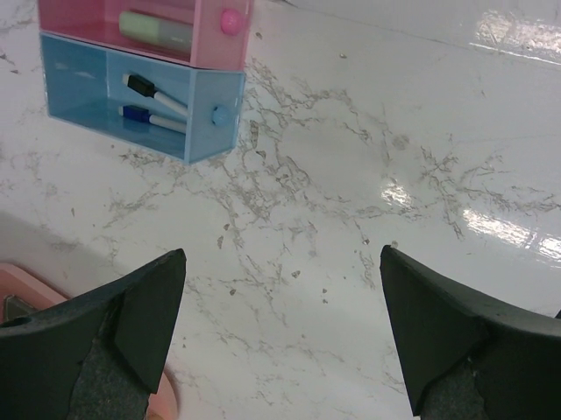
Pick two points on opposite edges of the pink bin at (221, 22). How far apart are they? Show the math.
Physical size ≈ 16.2 cm
Edge pixels: (60, 35), (248, 35)
Size in pixels = 248 - 60 = 188 px
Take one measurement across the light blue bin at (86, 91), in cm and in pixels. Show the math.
Physical size ≈ 18.1 cm
Edge pixels: (46, 84), (238, 122)
Size in pixels = √((238 - 46)² + (122 - 84)²) = 196 px
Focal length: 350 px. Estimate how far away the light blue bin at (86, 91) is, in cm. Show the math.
Depth = focal length · physical size / size in pixels = 350 · 18.1 / 196 = 32.3 cm
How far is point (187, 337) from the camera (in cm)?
44.5
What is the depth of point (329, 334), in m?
0.364
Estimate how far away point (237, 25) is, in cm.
27.3
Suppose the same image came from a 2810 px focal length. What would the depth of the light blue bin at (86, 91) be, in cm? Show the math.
Depth = focal length · physical size / size in pixels = 2810 · 18.1 / 196 = 259.5 cm
